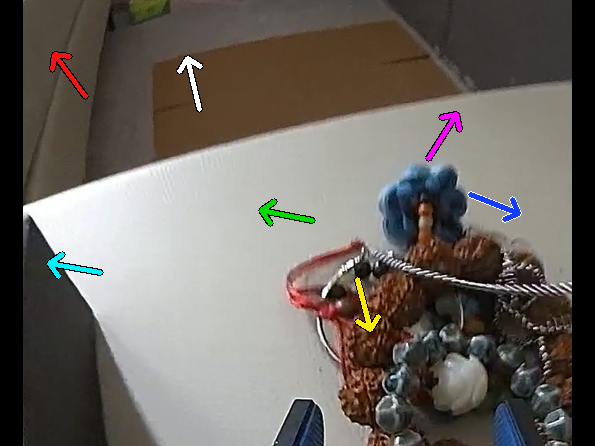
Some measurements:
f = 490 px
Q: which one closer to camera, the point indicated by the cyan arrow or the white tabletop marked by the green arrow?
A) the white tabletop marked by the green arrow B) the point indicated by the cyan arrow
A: B
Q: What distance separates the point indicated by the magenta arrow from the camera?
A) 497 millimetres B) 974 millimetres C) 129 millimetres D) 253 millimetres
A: D
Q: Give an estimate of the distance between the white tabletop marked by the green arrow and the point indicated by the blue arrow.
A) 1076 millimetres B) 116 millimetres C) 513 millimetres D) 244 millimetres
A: B
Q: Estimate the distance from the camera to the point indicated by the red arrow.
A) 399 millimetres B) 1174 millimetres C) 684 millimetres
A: C
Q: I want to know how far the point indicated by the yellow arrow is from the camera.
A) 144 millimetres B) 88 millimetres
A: A
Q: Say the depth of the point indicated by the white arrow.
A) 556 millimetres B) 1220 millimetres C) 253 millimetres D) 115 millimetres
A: B
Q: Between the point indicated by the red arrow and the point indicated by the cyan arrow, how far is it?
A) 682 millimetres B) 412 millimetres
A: A
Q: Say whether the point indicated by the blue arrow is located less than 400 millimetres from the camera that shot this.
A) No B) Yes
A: B
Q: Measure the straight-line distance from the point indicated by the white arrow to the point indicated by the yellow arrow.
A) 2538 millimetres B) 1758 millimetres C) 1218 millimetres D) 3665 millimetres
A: C
